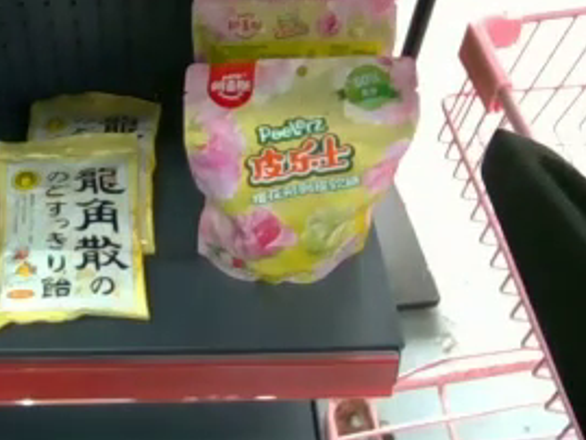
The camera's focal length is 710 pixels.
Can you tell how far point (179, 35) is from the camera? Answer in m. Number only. 0.672
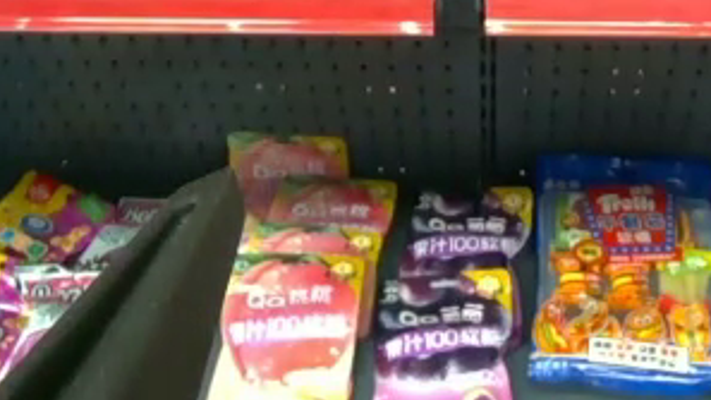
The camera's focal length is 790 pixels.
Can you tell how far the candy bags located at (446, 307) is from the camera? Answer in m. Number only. 0.630
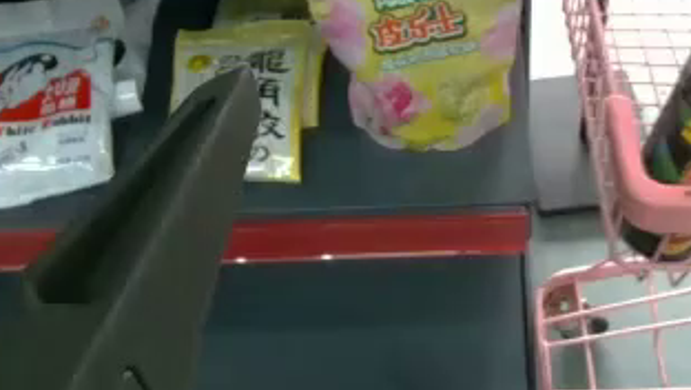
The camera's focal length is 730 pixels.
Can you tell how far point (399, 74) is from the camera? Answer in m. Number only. 0.609
